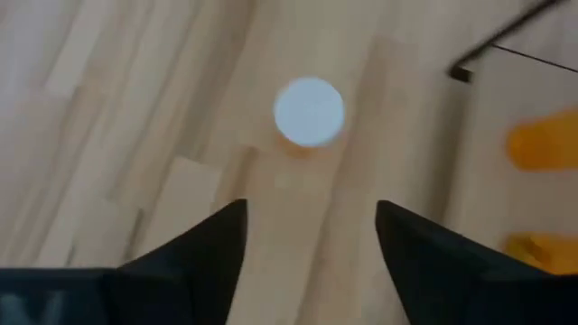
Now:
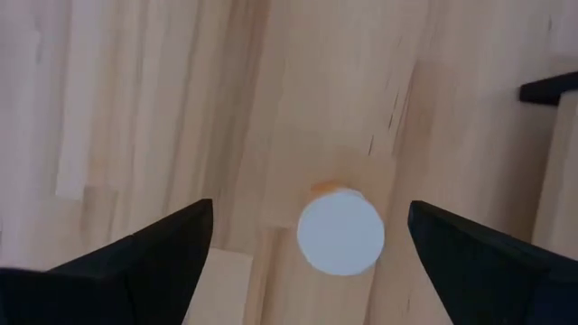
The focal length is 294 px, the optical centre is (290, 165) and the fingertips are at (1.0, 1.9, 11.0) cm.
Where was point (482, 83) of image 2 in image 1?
[422, 59]
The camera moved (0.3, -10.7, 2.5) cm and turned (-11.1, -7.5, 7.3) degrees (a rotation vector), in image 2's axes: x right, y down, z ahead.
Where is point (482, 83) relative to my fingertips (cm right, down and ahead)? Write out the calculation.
Same point in image 1: (422, 59)
Lens distortion: small
Corrected for the turn = (422, 59) rotated by (11.1, 7.5, -7.3) degrees = (467, -45)
Disparity in y = -45 - 83 = -128 px
Pixels from centre = -45 - 165 = -210 px
Depth = (focal length * move down - pixels from centre * move ahead) / disparity = (294 * (-10.7) - (-210) * 2.5) / (-128) = (-3145.8 - (-525)) / (-128) = -2620.8 / (-128) = 20.5 cm
Right of the camera ≈ 13.6 cm
Down from the camera ≈ -5.8 cm
Offset = (right, down, depth) - fingertips = (13.6, -5.8, 20.5) - (1.0, 1.9, 11.0) = (12.6, -7.7, 9.5) cm
If I closed now, would that point be between the fingertips? no
